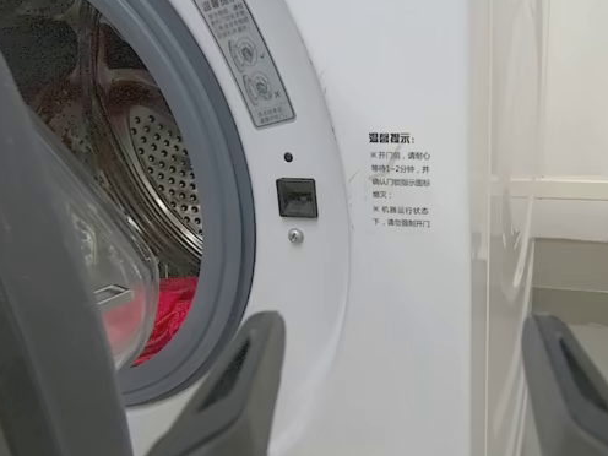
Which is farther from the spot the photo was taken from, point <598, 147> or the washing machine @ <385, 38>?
Point <598, 147>
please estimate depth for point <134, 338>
~46.0cm
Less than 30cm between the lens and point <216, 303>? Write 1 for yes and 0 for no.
0
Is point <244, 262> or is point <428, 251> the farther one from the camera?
Point <244, 262>
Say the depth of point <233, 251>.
~36.1cm
